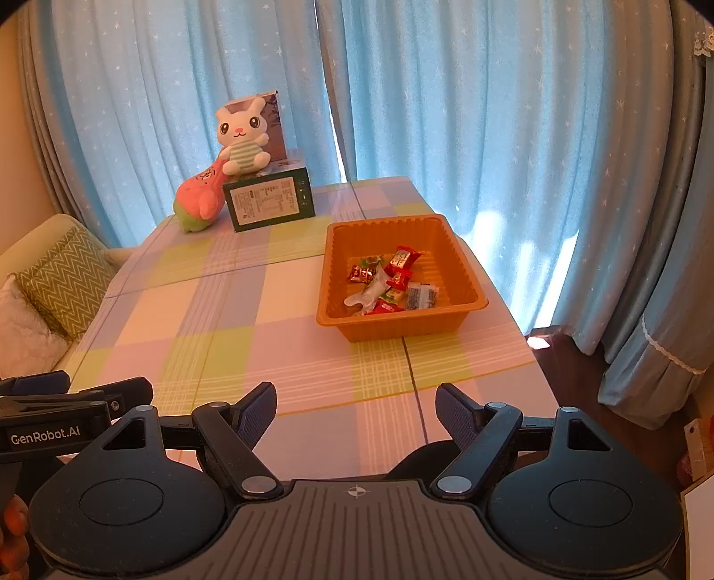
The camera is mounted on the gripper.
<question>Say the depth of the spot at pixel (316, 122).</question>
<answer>Roughly 34.2 inches.</answer>
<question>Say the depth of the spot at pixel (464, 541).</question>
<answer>Roughly 1.6 inches.</answer>
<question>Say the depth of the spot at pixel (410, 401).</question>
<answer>Roughly 15.1 inches.</answer>
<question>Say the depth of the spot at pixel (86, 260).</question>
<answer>Roughly 42.8 inches.</answer>
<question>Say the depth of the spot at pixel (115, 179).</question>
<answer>Roughly 45.7 inches.</answer>
